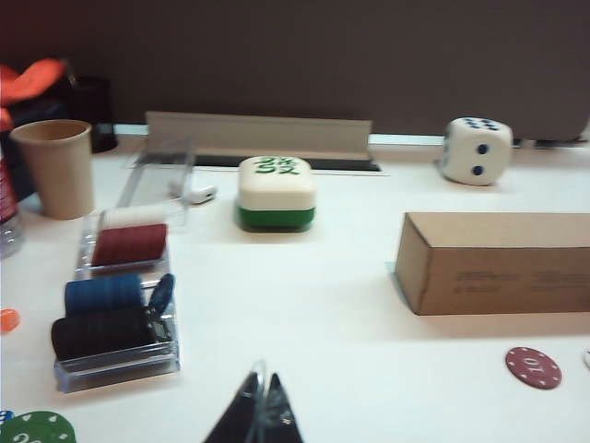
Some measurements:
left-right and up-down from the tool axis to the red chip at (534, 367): right 17.8 centimetres, down 16.4 centimetres
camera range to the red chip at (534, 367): 31.0 centimetres
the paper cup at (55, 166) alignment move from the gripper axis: left 24.4 centimetres, down 7.7 centimetres
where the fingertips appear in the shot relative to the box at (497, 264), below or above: below
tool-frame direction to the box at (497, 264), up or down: down
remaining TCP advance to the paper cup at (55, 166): 33.3 centimetres
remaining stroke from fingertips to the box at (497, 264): 21.8 centimetres
